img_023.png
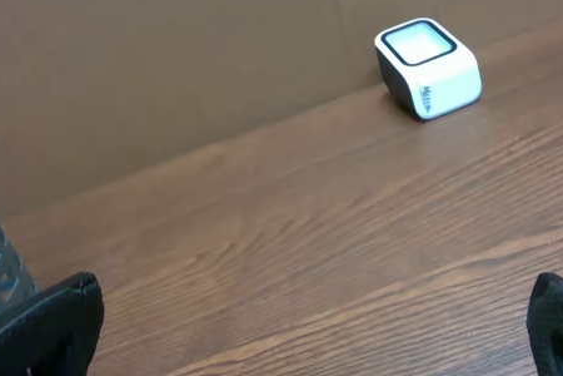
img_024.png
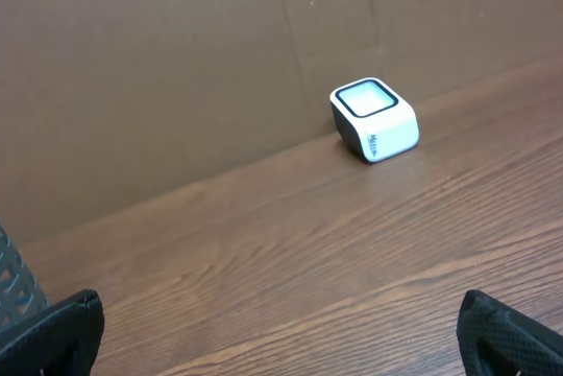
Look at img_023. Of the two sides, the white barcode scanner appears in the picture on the right.
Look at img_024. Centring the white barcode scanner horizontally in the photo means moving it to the left.
